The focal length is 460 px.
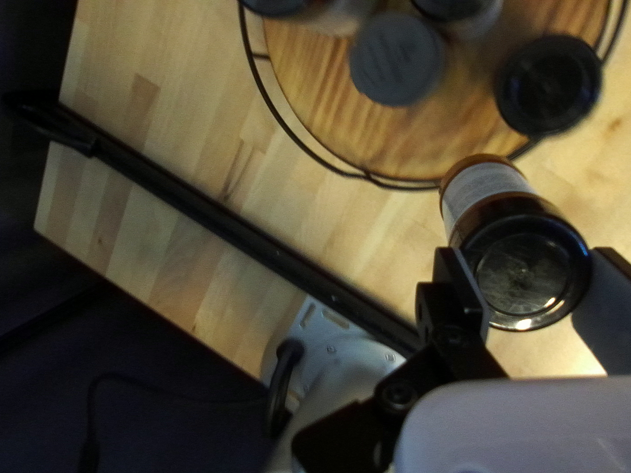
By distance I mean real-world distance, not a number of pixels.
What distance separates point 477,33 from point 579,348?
259 millimetres

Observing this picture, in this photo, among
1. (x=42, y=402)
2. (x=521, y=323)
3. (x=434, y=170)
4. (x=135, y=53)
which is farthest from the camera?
(x=42, y=402)

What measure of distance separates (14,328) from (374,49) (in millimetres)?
806

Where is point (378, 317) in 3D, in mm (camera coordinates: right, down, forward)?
(56, 72, 404)

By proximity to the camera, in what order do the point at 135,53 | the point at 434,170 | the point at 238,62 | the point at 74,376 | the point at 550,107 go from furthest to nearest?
the point at 74,376
the point at 135,53
the point at 238,62
the point at 434,170
the point at 550,107

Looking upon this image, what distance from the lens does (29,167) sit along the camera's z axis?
2.151 ft

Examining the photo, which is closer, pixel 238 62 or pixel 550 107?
pixel 550 107

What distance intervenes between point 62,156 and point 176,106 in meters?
0.152

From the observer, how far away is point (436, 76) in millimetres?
216

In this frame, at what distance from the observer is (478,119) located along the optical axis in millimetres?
316

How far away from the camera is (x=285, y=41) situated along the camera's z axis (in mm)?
348

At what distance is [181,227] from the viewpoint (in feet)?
1.522

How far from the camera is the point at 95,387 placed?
766 mm

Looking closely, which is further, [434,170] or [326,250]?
[326,250]

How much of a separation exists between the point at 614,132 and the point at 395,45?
19.4 centimetres

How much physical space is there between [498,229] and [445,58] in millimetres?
110

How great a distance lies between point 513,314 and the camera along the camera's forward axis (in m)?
0.155

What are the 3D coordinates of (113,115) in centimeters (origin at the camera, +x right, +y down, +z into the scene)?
(-19.1, -11.5, 45.0)

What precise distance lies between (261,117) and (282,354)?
223mm

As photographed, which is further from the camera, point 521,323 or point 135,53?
point 135,53

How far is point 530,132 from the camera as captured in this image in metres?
0.210

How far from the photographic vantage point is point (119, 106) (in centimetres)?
44.5

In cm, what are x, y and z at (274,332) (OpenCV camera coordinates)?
(-4.1, 9.6, 46.2)
